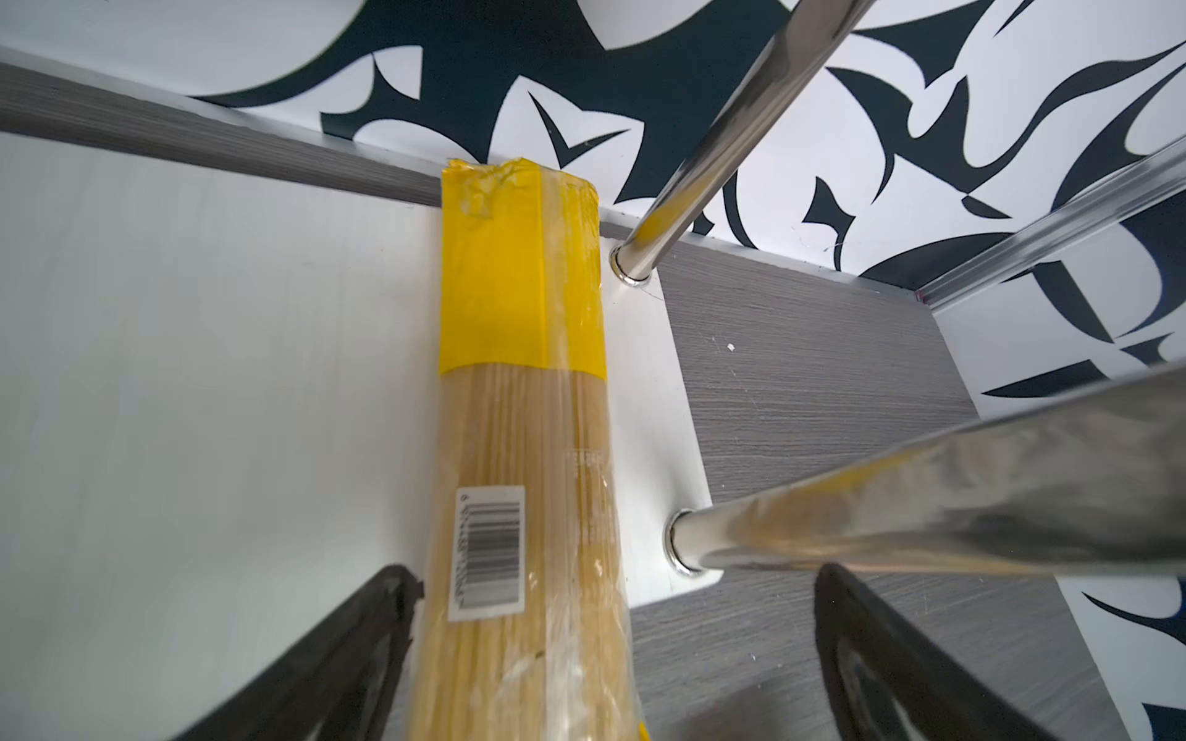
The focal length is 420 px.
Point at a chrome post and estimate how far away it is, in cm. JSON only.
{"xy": [800, 47], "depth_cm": 15.9}
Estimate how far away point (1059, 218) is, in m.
0.52
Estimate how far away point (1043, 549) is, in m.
0.09
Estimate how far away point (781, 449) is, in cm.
36.5
